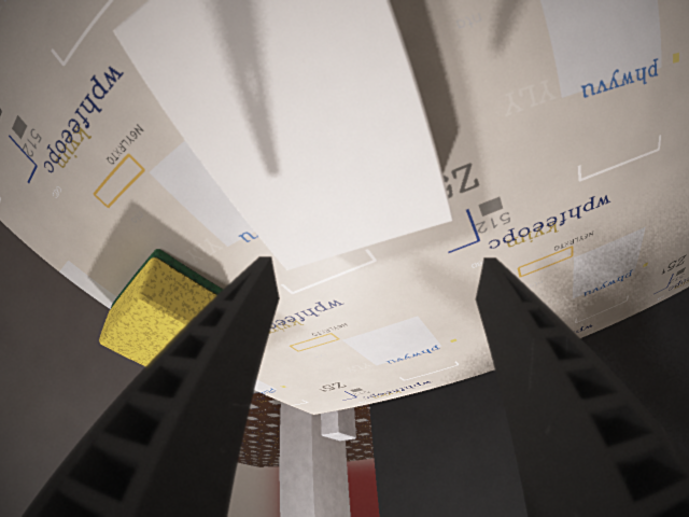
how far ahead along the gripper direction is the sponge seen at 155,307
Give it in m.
0.023 m.
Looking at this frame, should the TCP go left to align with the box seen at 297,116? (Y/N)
Y.
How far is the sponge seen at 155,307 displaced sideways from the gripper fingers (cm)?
Left by 11.7 cm.
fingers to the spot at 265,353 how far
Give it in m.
0.193 m.
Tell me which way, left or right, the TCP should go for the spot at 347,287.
Left.
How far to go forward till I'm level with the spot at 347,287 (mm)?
74 mm.
